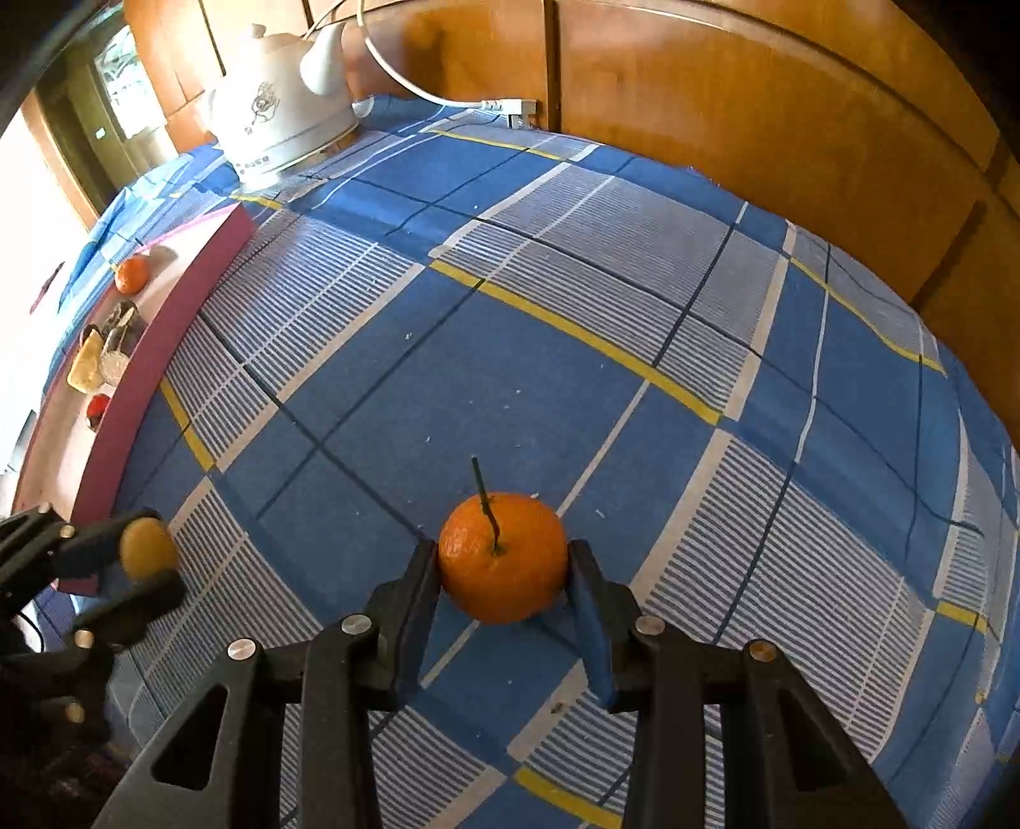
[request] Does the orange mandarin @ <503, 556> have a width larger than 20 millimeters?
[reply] Yep
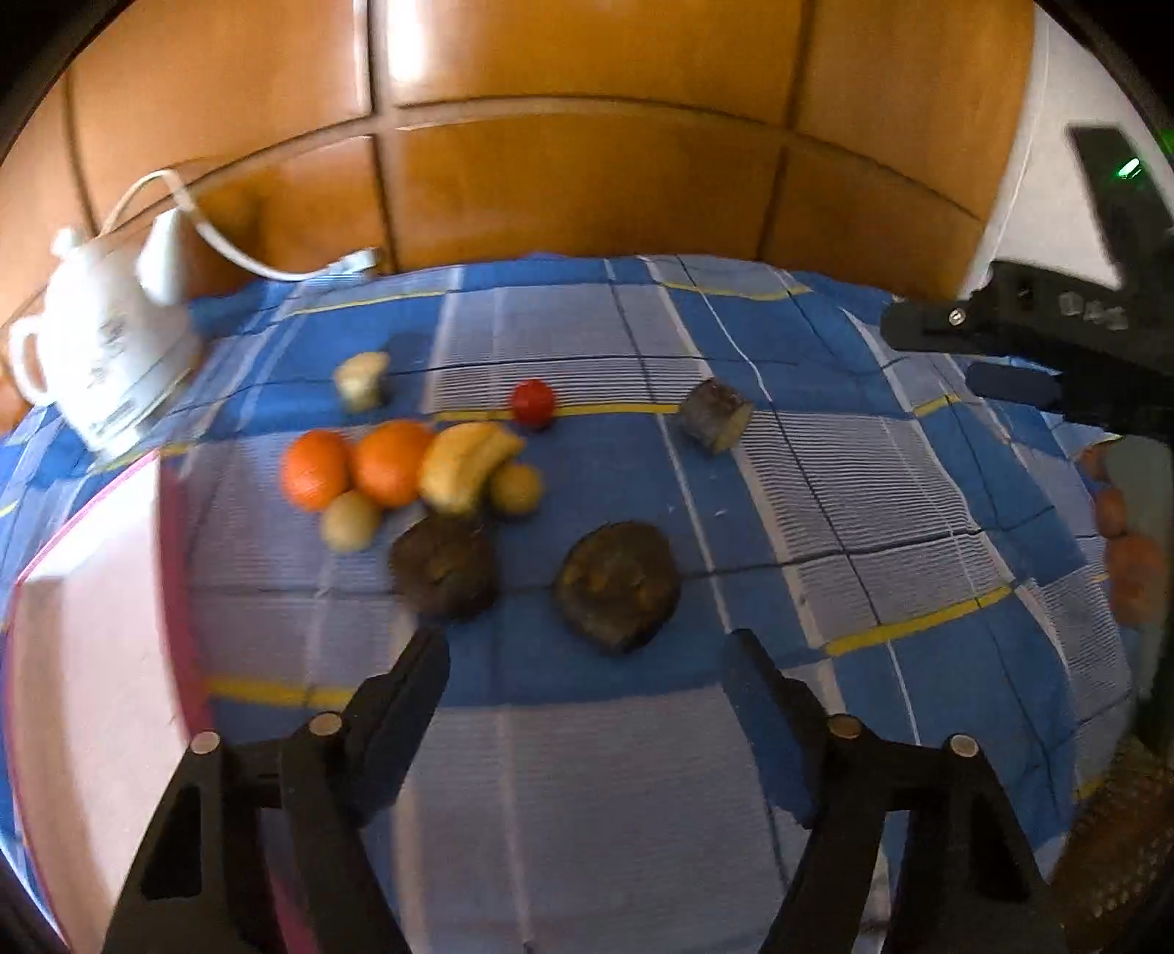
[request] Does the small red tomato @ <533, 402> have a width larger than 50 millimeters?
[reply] Nope
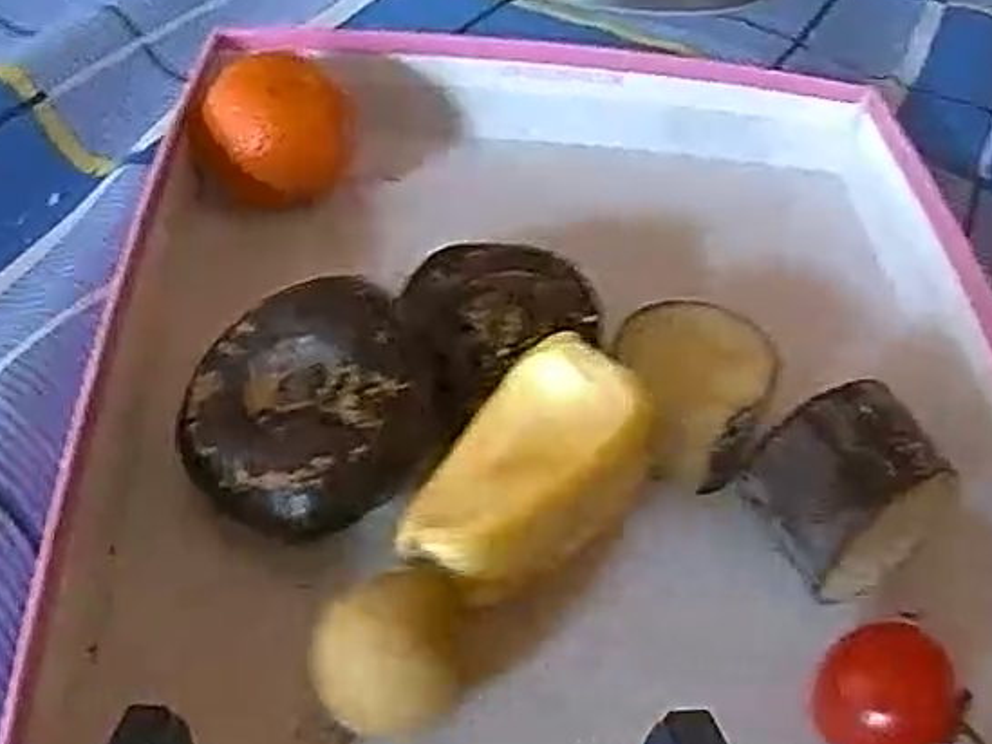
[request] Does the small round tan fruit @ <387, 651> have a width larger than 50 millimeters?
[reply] Nope
